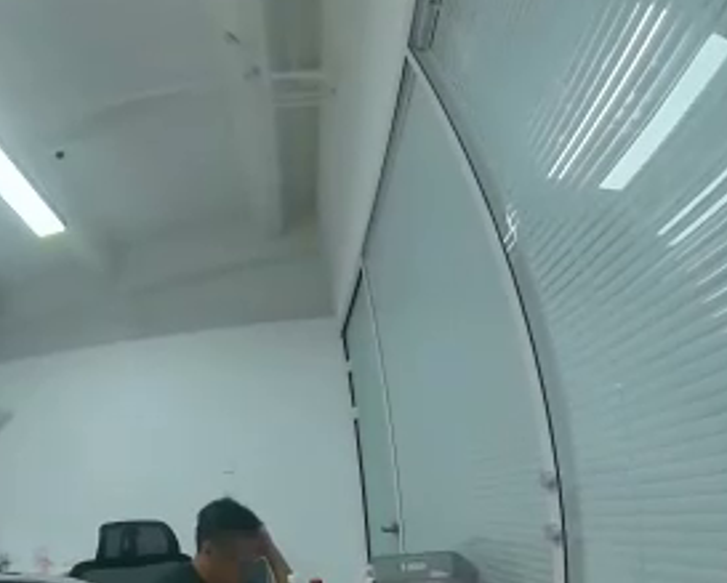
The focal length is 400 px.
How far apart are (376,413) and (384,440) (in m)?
0.185

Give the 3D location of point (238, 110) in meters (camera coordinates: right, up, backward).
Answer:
(-0.666, 1.103, -2.373)

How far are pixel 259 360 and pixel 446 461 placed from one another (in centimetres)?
190.0

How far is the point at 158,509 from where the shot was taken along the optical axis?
2.184m

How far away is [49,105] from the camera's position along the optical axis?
1.910 metres

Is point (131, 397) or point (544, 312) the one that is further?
point (131, 397)

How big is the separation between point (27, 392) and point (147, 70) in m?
2.549

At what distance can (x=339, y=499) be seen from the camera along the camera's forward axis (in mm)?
2443

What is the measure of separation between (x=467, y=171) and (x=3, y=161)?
6.379 ft

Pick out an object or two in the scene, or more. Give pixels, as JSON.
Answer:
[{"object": "seated person", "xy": [233, 552]}]

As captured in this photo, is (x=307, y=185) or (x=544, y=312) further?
(x=307, y=185)

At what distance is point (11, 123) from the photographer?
6.131 ft

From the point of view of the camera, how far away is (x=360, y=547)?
7.578 feet

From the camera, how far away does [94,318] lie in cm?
282.6

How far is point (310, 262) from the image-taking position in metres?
3.303

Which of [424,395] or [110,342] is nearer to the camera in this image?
[424,395]

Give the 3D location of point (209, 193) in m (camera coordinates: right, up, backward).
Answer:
(-1.110, 0.793, -3.003)

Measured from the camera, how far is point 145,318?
2.883 metres
